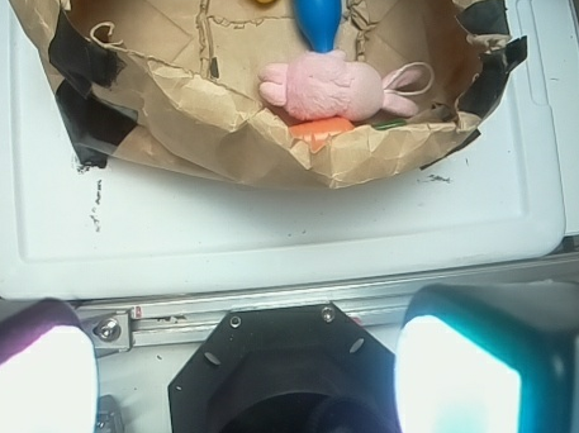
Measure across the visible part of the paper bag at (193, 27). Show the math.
Actual span: about 23.7 cm
Endpoints: (23, 27), (507, 27)
Apparent span = 507 - 23 = 484 px
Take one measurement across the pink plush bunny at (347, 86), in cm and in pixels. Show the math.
Actual span: about 10.9 cm
Endpoints: (261, 84), (428, 88)
Apparent span = sqrt((428 - 261)^2 + (88 - 84)^2) = 167 px
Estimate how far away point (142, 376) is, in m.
0.28
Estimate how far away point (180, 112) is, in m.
0.19
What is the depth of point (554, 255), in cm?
28.1
